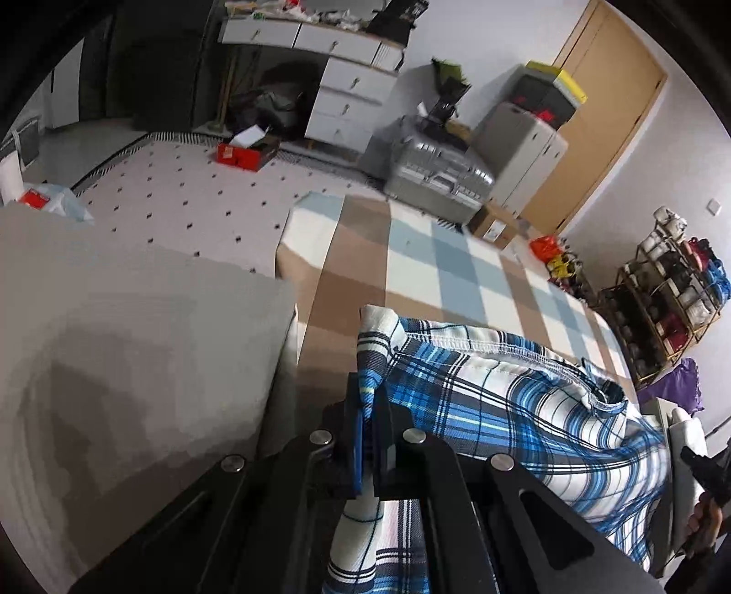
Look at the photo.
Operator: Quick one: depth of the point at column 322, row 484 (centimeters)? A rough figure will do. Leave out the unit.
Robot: 6
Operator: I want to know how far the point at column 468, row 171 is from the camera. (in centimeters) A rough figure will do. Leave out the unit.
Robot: 107
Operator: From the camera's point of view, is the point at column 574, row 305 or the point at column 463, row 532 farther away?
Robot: point at column 574, row 305
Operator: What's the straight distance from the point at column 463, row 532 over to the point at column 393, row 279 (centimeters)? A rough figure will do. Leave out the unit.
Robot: 22
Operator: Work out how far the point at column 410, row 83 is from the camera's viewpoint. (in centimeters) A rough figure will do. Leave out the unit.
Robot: 120
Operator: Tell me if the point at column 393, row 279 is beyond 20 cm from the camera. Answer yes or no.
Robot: Yes.
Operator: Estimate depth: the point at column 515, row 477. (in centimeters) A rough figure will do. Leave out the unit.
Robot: 6
